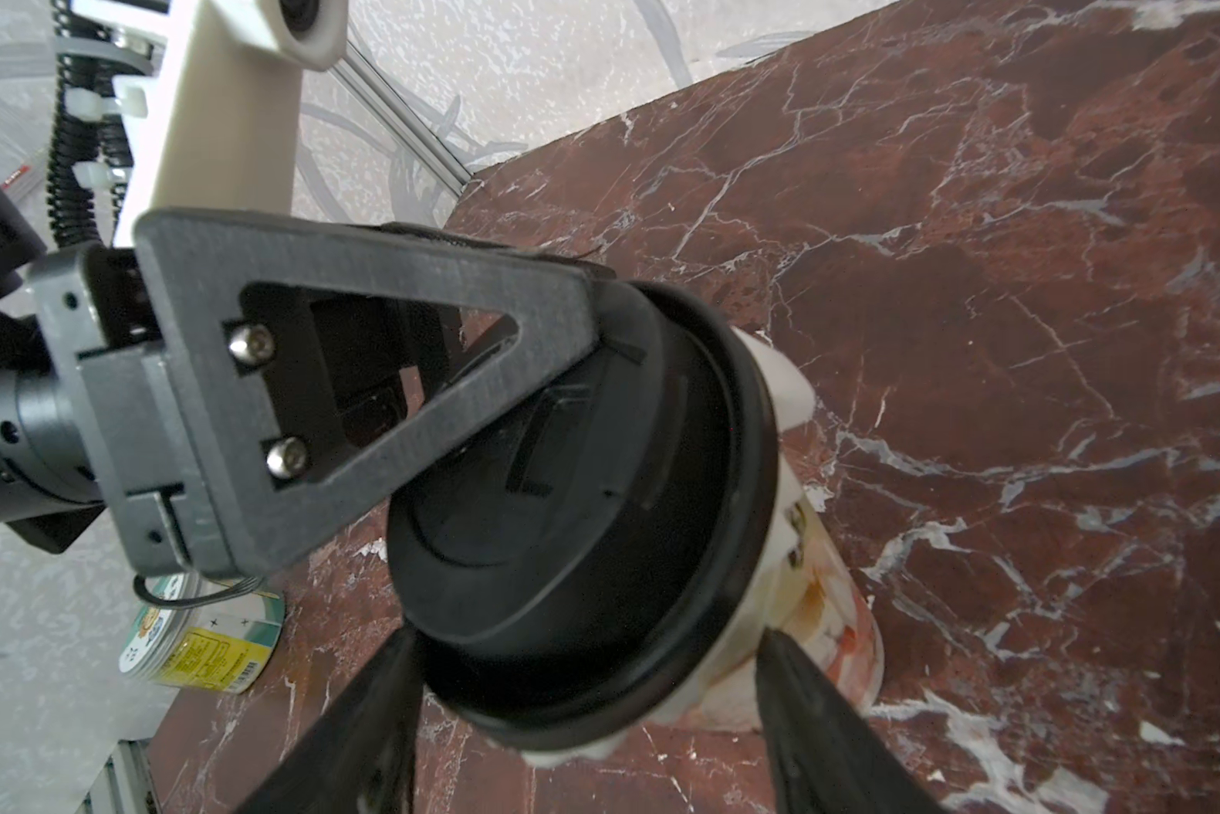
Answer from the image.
the black lid @ (575, 541) span across - 55 mm
distance camera to the black lid @ (575, 541) - 82 mm
the black lid @ (575, 541) end-to-end length - 79 mm
